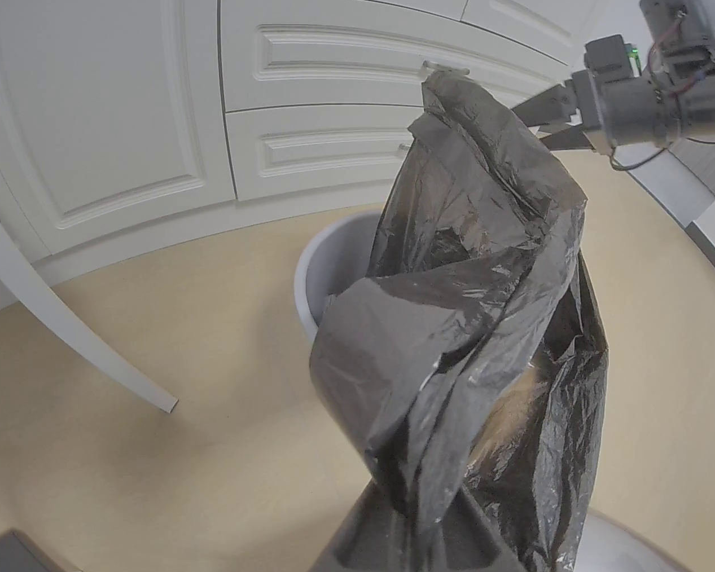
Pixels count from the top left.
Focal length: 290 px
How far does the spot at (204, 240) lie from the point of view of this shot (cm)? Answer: 61.7 centimetres
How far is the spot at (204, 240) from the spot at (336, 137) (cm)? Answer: 35.0 centimetres
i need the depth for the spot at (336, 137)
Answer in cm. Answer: 54.9 centimetres
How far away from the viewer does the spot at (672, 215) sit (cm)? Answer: 127.4 centimetres
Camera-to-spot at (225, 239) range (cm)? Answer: 62.5 centimetres
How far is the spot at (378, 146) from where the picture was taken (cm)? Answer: 60.2 centimetres
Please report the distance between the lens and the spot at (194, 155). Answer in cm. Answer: 46.6 centimetres
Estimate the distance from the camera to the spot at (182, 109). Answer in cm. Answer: 39.7 centimetres
